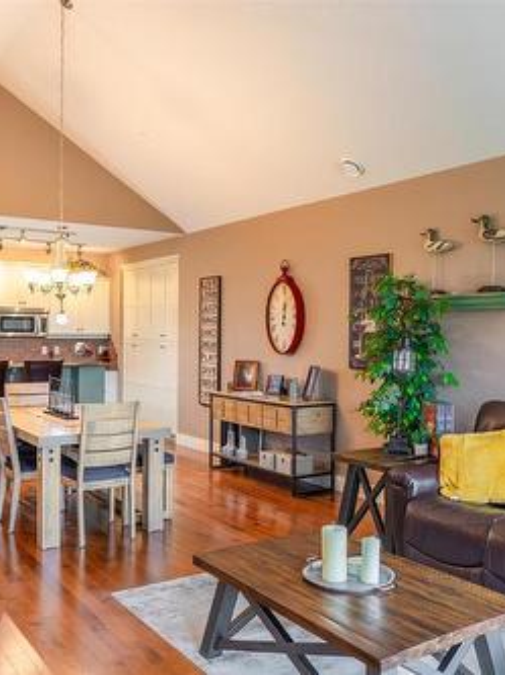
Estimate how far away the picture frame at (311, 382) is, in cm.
611.3
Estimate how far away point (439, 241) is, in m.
4.982
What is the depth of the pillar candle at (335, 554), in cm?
251.4
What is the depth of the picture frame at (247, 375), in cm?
703.5
